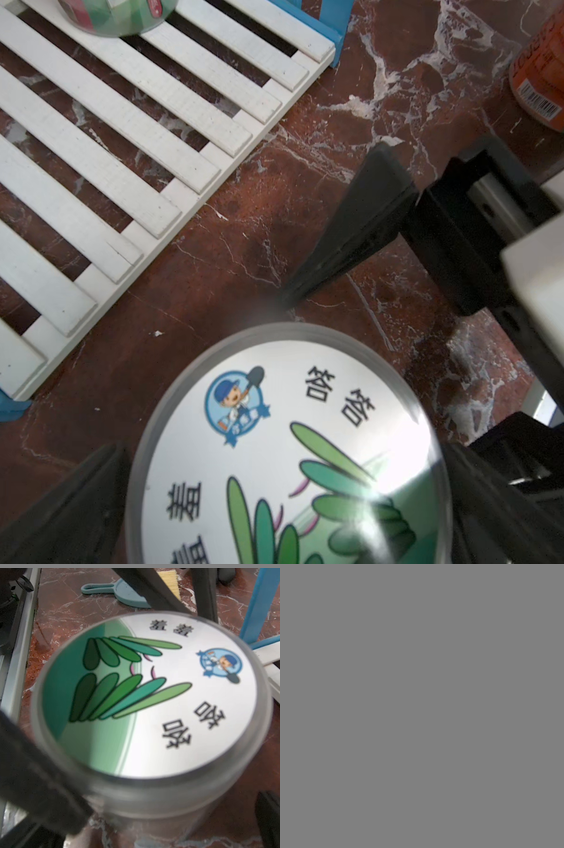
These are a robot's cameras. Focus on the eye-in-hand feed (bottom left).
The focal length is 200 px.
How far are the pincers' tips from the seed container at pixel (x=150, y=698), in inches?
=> 2.2
